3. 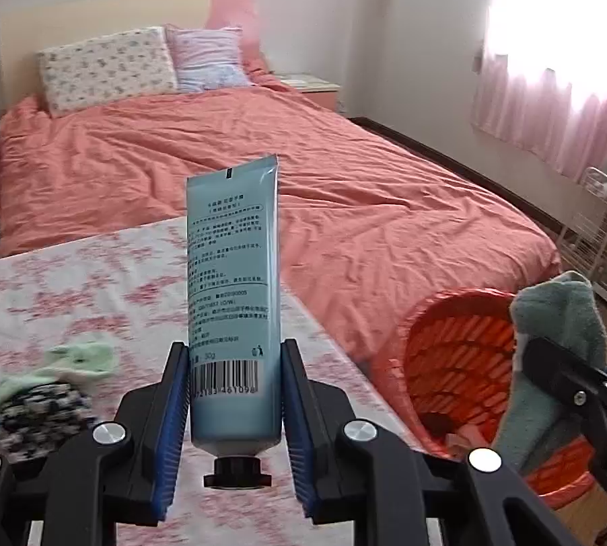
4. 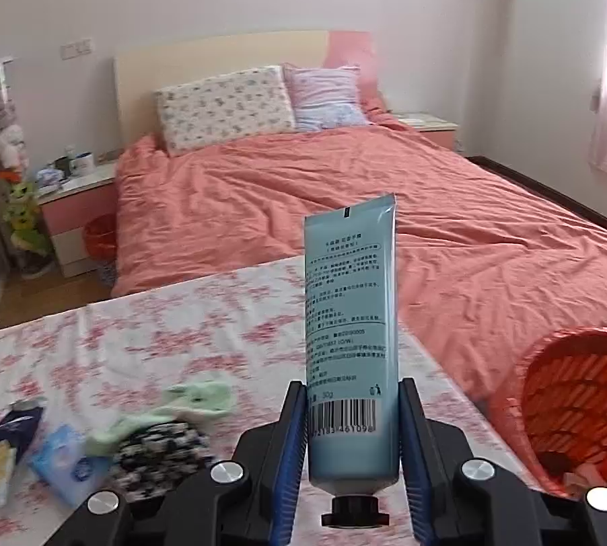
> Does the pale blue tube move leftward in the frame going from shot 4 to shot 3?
Yes
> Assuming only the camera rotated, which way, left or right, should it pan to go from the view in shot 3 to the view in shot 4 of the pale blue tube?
Left
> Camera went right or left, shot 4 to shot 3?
Right
